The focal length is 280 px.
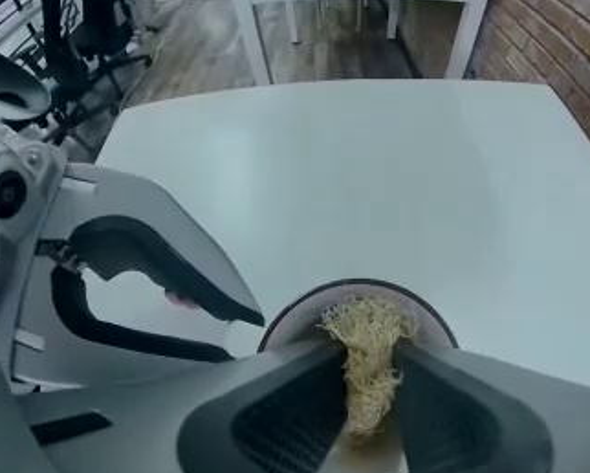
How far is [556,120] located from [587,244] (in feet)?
0.550

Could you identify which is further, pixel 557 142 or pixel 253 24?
pixel 253 24

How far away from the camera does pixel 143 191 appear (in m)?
0.123

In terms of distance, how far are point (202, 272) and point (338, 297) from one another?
6.1cm

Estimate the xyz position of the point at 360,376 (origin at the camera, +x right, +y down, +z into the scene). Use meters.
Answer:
(0.024, 0.058, 0.106)

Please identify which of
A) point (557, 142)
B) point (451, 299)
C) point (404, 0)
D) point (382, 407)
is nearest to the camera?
point (382, 407)

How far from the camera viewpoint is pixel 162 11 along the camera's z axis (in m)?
2.381

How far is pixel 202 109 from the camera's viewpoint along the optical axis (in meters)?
0.297

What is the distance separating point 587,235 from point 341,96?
0.934ft

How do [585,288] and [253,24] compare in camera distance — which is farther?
[253,24]

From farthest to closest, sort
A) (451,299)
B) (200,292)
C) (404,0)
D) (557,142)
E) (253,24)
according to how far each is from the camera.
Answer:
1. (404,0)
2. (253,24)
3. (557,142)
4. (451,299)
5. (200,292)

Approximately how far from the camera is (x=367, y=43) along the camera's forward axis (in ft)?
5.002

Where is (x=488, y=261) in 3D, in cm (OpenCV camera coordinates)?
(14.4, 2.3, 17.7)

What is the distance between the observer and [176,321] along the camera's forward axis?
205 millimetres

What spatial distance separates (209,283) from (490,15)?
98.7 cm

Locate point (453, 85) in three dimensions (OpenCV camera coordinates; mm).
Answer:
(178, -177, 256)

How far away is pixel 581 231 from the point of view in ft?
0.532

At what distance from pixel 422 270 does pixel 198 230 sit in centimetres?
14.9

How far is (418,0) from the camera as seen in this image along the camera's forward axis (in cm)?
102.8

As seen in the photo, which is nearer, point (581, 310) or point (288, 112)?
point (581, 310)

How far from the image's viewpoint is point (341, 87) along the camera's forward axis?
27.6 centimetres

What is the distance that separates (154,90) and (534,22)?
78.13 inches

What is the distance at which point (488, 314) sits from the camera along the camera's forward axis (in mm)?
163
